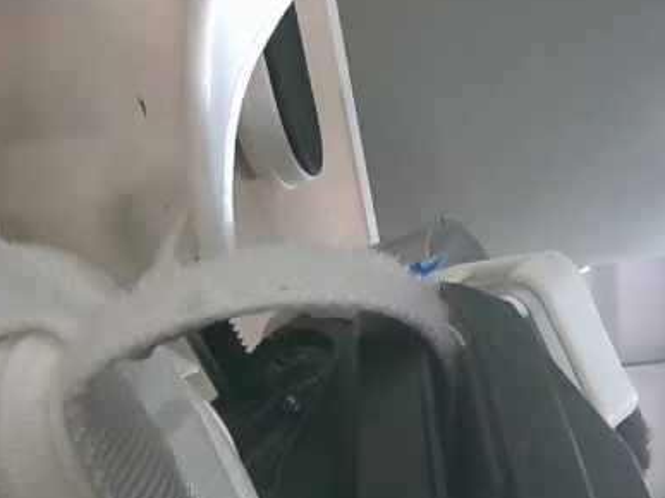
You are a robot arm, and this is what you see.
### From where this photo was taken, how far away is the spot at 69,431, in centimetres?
Maybe 6.4 centimetres.

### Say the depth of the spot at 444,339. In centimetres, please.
The camera is 7.1 centimetres from the spot at 444,339.

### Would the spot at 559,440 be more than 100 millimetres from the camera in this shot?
no

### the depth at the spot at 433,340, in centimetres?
It's roughly 7.0 centimetres from the lens.

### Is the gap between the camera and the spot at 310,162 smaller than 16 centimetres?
no

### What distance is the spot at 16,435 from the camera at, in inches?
Roughly 2.6 inches.

